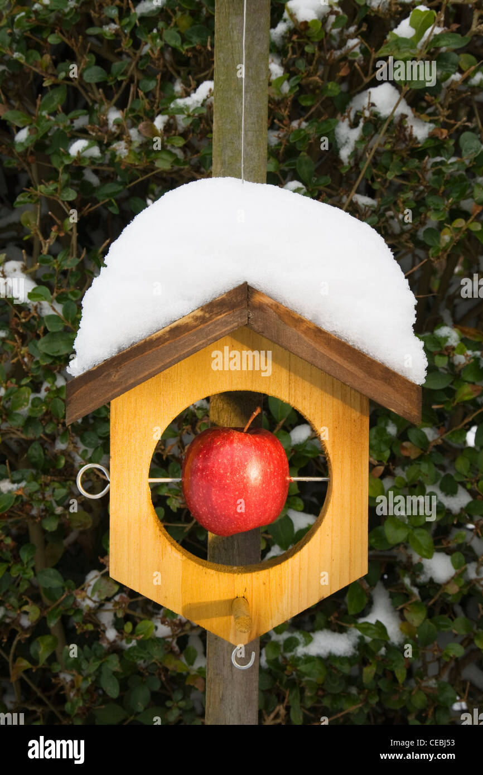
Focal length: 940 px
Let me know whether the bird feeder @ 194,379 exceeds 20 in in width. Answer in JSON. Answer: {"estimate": false}
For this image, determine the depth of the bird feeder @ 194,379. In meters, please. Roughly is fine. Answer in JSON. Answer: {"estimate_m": 0.69}
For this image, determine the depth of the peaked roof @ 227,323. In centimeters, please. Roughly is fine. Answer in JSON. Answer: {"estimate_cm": 62}
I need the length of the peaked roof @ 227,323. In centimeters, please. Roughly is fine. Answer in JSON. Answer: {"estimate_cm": 23}
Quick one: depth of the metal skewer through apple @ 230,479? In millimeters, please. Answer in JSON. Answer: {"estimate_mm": 670}
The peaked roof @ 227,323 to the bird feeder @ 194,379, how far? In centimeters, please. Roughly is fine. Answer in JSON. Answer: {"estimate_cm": 8}
